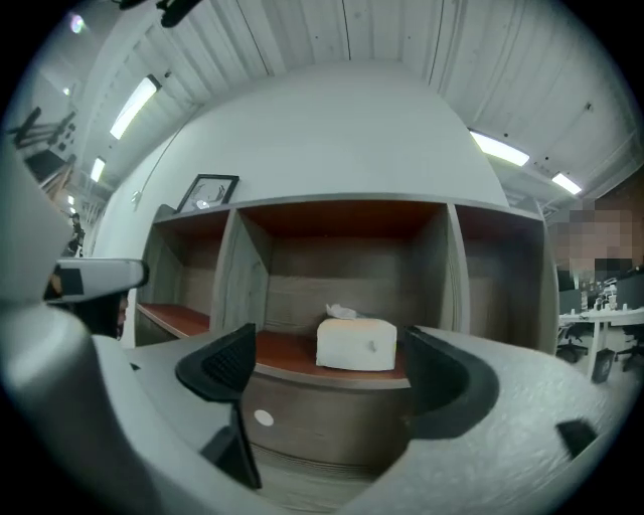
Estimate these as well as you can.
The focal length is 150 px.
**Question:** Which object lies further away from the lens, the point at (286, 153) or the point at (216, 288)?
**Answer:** point at (286, 153)

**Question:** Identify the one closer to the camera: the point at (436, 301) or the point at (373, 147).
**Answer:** point at (436, 301)

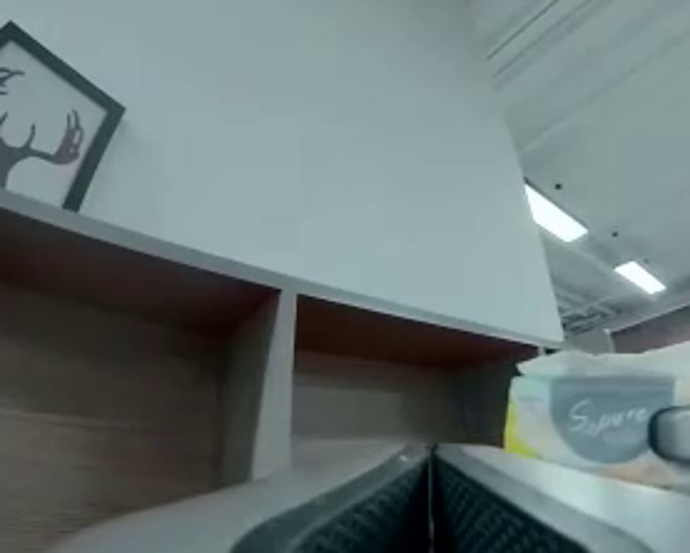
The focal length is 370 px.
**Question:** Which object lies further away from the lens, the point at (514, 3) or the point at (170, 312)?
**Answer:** point at (514, 3)

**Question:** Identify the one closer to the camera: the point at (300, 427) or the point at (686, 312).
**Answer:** point at (300, 427)

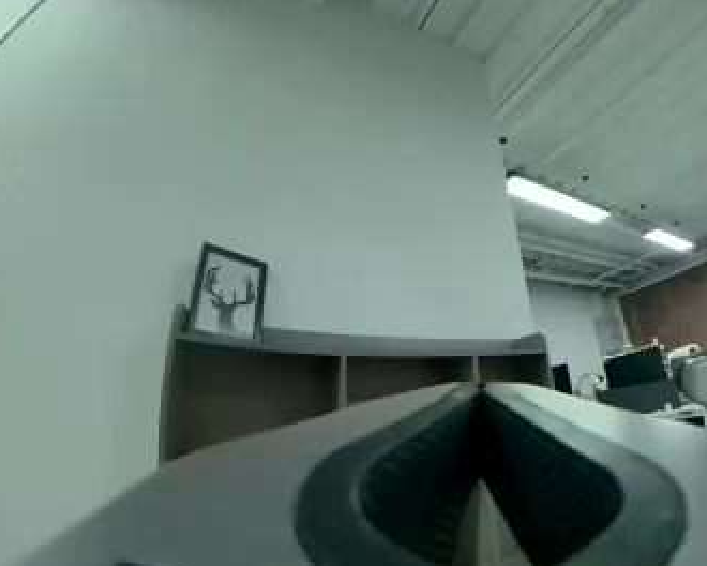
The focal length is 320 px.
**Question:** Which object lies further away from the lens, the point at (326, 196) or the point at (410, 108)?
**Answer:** point at (410, 108)

